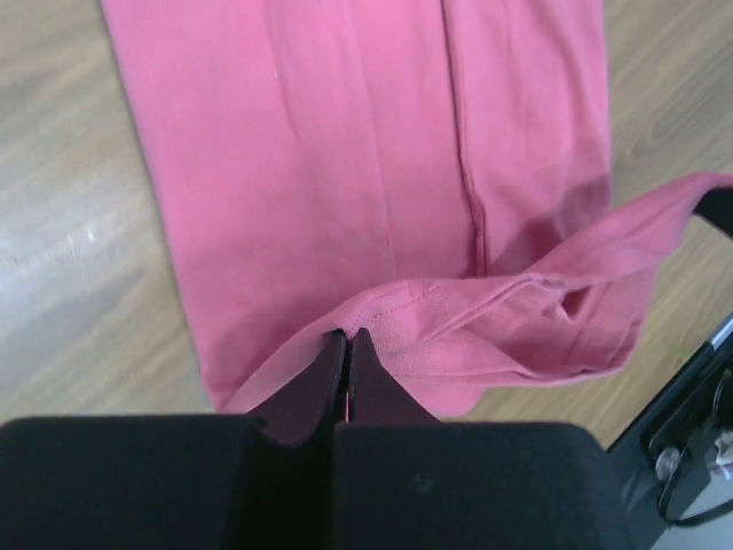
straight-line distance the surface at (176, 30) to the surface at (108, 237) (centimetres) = 9.2
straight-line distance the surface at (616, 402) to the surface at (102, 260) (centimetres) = 36.3
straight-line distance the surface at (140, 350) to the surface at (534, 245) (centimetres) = 22.7
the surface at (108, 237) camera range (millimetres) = 190
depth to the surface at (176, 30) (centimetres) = 18.7
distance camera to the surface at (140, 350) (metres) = 0.203
